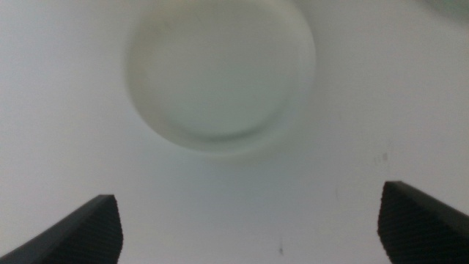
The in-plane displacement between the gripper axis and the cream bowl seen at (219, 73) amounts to 1.9 cm to the left and 0.7 cm up.
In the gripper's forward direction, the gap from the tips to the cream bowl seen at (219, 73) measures 23.8 cm.
